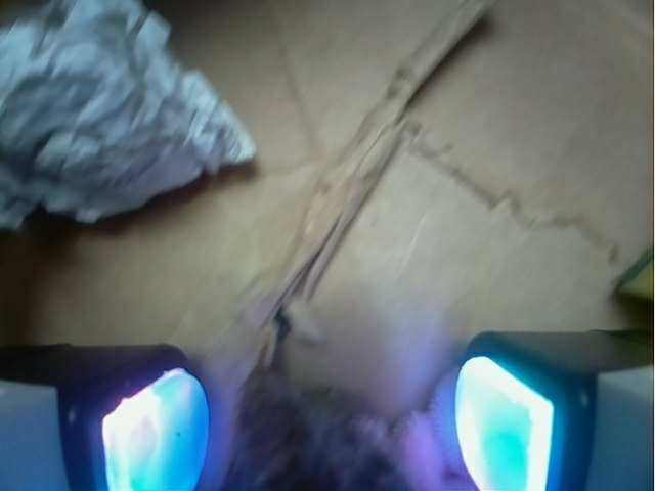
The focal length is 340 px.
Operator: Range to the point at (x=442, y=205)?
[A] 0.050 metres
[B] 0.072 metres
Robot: B
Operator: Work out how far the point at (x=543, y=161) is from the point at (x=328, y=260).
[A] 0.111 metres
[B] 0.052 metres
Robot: B
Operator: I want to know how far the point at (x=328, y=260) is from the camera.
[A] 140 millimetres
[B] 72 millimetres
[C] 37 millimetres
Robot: B
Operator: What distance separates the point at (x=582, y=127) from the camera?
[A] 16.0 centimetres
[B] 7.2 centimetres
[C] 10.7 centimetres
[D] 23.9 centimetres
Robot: B
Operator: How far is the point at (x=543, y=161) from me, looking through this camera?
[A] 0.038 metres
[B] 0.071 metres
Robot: B
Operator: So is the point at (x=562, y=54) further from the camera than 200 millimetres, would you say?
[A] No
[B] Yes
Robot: A
